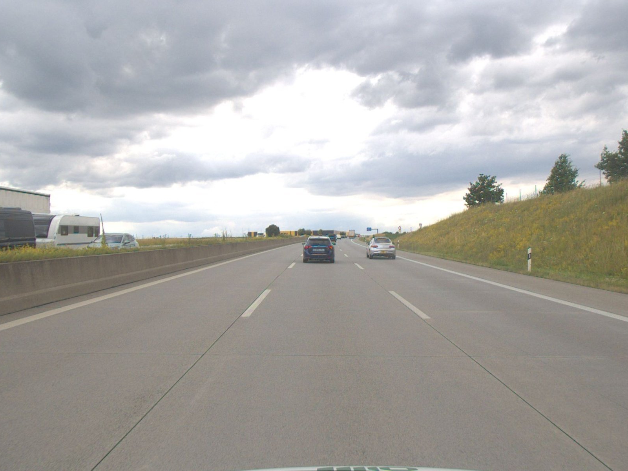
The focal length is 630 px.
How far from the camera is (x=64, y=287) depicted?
1486cm

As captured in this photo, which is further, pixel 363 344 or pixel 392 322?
pixel 392 322

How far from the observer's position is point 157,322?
11.2 metres

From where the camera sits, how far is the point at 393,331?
1022cm

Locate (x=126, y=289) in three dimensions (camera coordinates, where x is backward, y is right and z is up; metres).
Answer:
(-17.98, -5.26, -1.44)

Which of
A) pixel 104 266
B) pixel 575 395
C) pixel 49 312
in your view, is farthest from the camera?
pixel 104 266

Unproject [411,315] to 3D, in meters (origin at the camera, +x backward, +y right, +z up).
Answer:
(-12.41, 1.92, -1.49)

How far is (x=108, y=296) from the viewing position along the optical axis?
15.7 metres

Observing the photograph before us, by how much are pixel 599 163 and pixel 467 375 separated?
5458 centimetres

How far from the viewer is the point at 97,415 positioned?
5.45 metres

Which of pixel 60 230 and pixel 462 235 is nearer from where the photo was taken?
pixel 60 230

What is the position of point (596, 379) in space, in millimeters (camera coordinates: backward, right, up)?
(-6811, 3071, -1491)

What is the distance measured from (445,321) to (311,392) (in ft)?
19.3

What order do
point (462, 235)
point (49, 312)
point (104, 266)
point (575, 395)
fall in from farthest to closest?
point (462, 235) → point (104, 266) → point (49, 312) → point (575, 395)

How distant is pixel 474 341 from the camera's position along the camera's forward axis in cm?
929

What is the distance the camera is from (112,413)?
548 centimetres

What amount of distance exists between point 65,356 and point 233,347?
212 cm

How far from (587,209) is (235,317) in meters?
35.3

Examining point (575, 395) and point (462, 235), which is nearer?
point (575, 395)

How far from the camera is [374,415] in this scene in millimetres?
5529

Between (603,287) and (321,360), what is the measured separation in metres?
14.5

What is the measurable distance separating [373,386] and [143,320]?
609 centimetres

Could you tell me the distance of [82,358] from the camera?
26.0 feet
